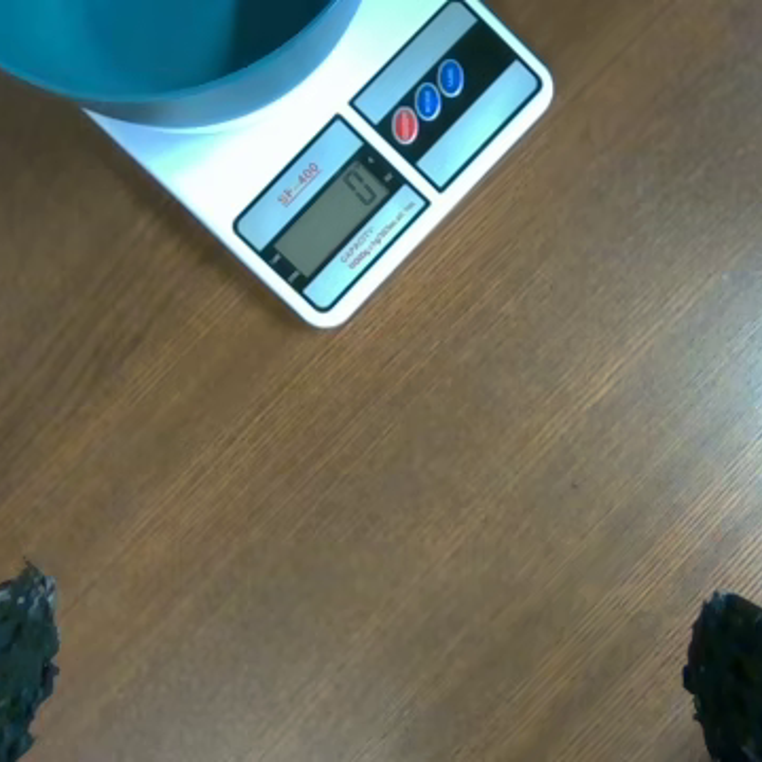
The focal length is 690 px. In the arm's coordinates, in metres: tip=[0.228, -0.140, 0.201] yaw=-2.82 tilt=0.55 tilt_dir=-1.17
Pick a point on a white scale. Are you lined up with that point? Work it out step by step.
White scale: at (324, 180)
Where the gripper would land: (403, 500)
Gap right in the image ≈ -0.034 m
Gap up in the image ≈ 0.137 m
Image right, in the arm's axes = (cos(yaw), sin(yaw)) = (cos(-2.82), sin(-2.82)) = (-0.949, -0.316)
Image up, in the arm's axes = (-sin(yaw), cos(yaw)) = (0.316, -0.949)
Move = gap right * image right + gap up * image up = -0.034 * (-0.949, -0.316) + 0.137 * (0.316, -0.949) = (0.076, -0.119) m
Target = tip + move = (0.228, -0.140) + (0.076, -0.119) = (0.304, -0.259) m
Length of the move = sqrt(0.076^2 + (-0.119)^2) = 0.141 m
Lined up (within 0.02 m)? 0.141 >= 0.02, so no
